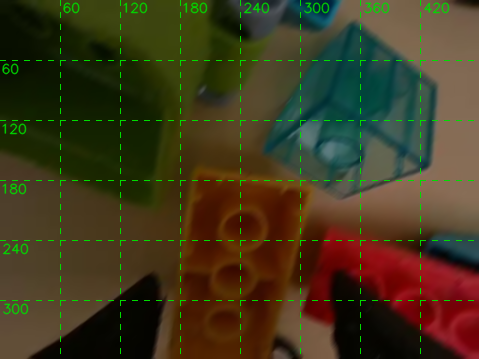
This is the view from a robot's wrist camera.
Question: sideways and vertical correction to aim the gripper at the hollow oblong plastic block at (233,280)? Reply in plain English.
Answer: 0.004 m left and 0.011 m up, then it's aligned.

